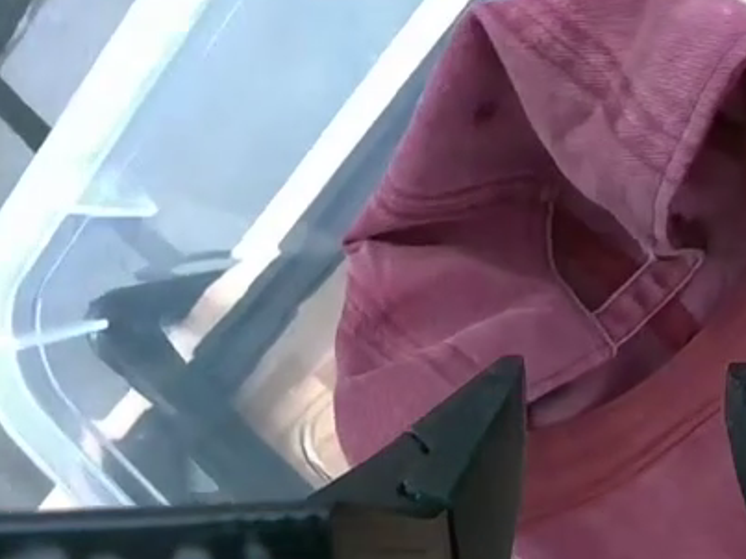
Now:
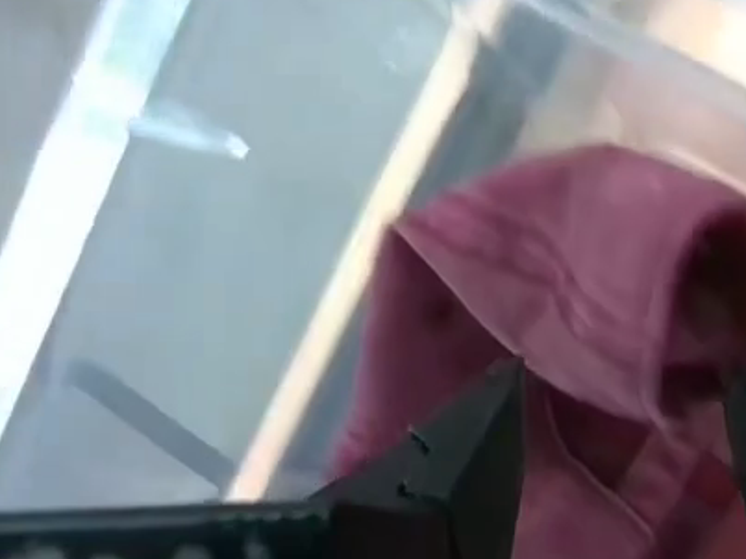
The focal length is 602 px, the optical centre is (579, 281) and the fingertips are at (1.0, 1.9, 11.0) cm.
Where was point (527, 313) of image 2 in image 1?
[574, 116]
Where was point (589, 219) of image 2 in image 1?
[657, 34]
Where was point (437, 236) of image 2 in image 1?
[512, 29]
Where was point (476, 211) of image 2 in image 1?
[553, 14]
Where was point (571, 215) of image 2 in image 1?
[640, 30]
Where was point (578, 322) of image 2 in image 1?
[621, 128]
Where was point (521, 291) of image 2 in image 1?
[573, 95]
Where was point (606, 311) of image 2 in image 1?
[649, 120]
